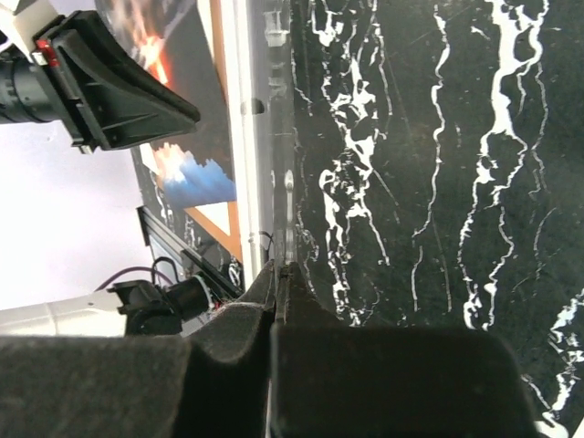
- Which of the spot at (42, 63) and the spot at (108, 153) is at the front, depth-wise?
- the spot at (42, 63)
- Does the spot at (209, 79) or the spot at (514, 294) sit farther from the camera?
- the spot at (209, 79)
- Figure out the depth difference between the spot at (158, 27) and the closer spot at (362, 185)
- 7.6 in
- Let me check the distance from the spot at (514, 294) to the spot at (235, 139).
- 10.4 in
